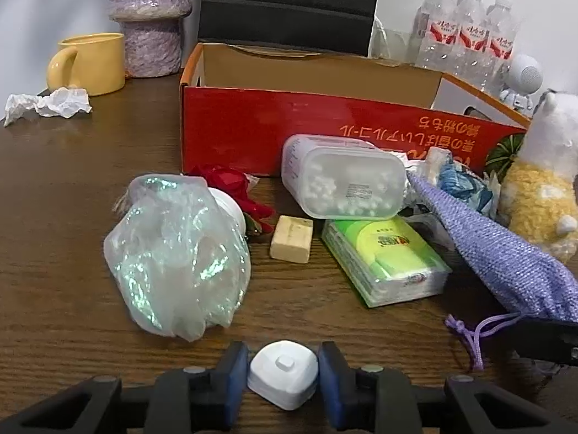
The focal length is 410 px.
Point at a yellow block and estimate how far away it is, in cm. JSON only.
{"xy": [292, 238], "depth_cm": 23.7}
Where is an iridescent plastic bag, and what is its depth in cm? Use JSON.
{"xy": [182, 257], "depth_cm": 15.4}
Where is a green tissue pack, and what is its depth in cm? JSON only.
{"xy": [383, 257], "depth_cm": 21.7}
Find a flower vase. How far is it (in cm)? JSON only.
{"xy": [151, 3], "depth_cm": 49.8}
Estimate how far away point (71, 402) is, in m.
0.082
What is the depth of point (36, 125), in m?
0.392
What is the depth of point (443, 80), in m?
0.506
